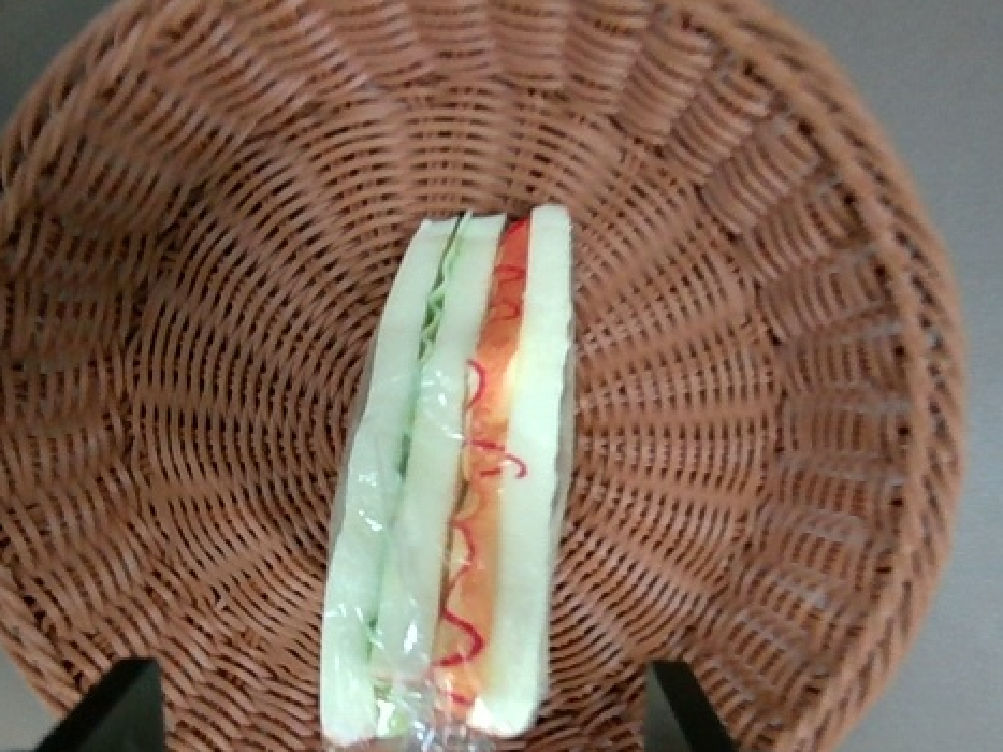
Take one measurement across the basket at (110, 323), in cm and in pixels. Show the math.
Actual size ≈ 29.4 cm
Edge pixels: (5, 646), (881, 137)
Size in the image = sqrt((881 - 5)^2 + (646 - 137)^2) = 1013 px
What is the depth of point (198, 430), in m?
0.282
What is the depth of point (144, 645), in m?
0.283
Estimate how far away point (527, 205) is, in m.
0.258
